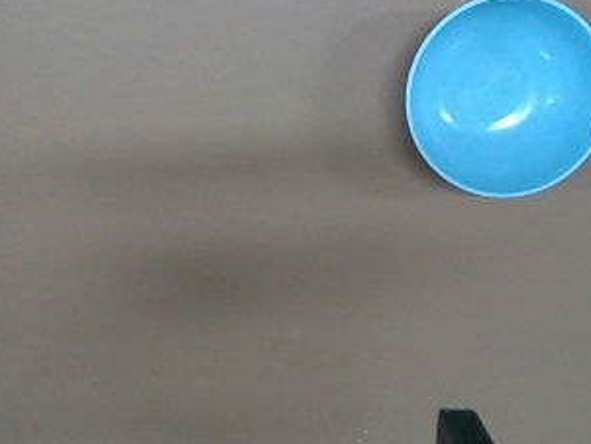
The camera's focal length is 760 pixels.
Depth-wise, which is further back, pixel [405, 421] or pixel [38, 77]?
Pixel [405, 421].
How far from the camera would you say pixel [26, 63] is? Round it. Write numbers in words.
Twenty inches.
How far is it from pixel [405, 421] over to pixel [42, 356]? Round it. Write numbers in words.
Eleven inches.
ok so pixel [36, 32] and pixel [483, 319], which one is further away from the camera in this shot
Pixel [483, 319].
Let me know the depth of pixel [199, 171]. Round it. Write numbers in words.
Twenty-two inches.
Distance, pixel [36, 32] to pixel [26, 63]? Round it. Write numbers in words.
One inch.
